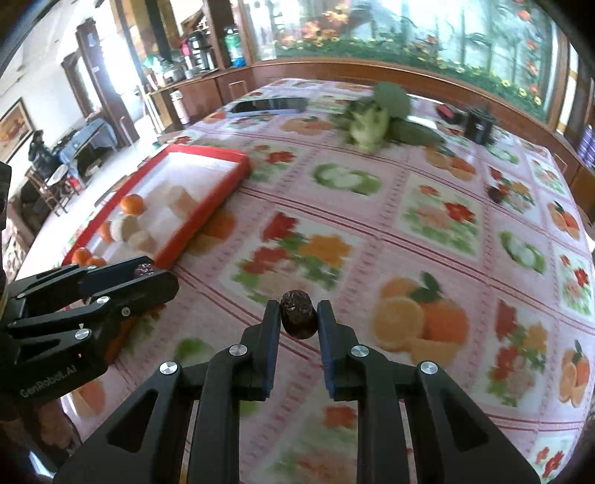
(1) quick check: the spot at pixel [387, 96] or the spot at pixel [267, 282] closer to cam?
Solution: the spot at pixel [267, 282]
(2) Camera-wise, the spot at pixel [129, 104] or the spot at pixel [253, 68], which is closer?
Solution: the spot at pixel [253, 68]
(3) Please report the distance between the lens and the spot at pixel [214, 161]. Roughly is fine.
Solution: 12 inches
